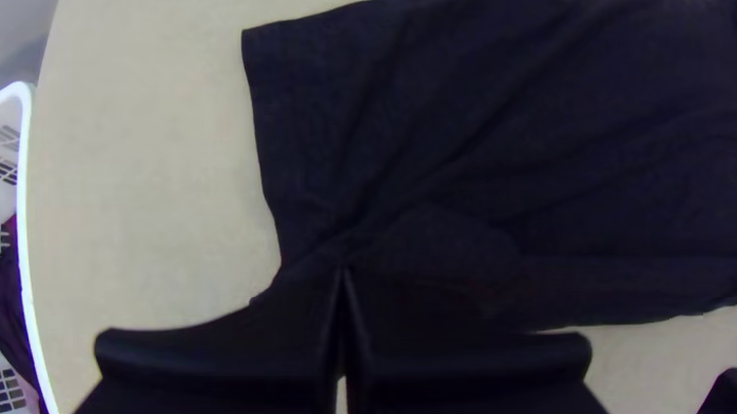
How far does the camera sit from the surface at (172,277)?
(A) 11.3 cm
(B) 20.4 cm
(B) 20.4 cm
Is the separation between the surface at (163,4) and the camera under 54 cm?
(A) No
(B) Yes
(B) Yes
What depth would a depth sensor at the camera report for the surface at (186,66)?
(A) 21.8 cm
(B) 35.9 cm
(A) 21.8 cm
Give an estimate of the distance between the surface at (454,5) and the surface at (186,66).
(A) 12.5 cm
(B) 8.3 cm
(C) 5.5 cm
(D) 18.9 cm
(D) 18.9 cm
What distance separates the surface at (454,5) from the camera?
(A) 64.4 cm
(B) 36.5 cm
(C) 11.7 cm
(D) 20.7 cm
(D) 20.7 cm
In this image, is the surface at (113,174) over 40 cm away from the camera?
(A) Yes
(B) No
(B) No
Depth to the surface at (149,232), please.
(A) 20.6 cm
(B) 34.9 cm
(A) 20.6 cm
